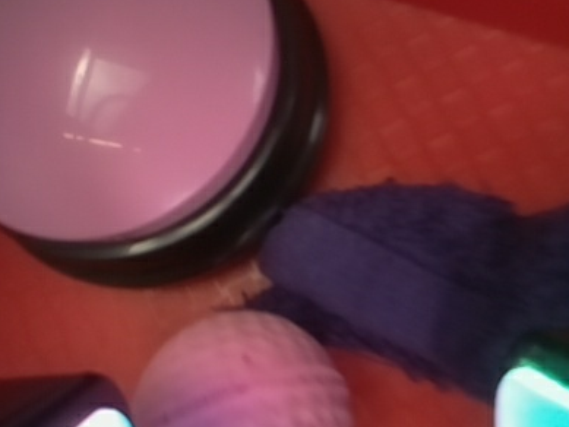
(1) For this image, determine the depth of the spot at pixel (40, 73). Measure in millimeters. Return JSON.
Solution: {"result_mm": 88}
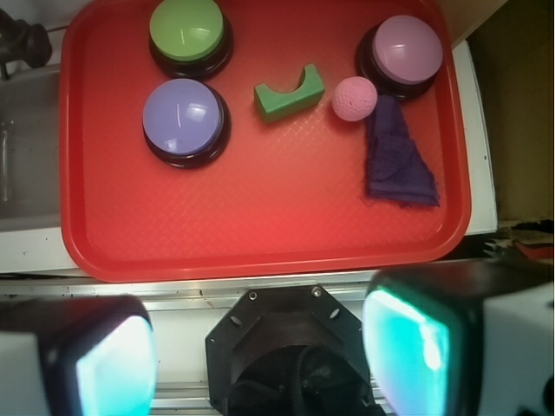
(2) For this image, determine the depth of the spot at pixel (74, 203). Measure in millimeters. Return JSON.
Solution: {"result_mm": 275}
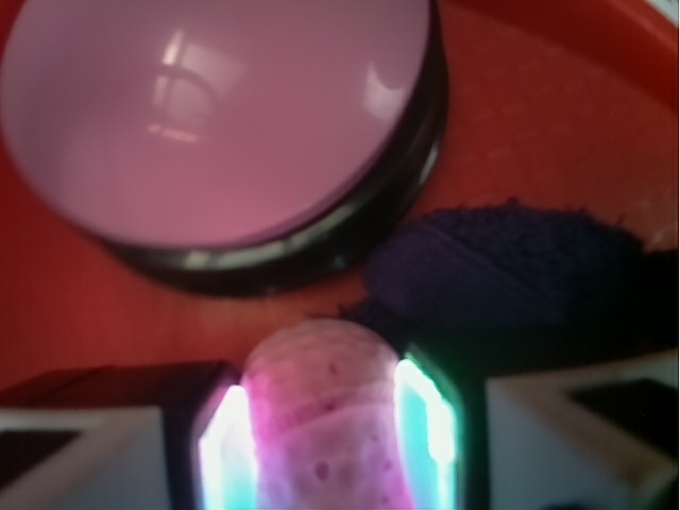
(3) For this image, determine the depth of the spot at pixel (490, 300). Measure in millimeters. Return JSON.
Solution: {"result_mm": 62}
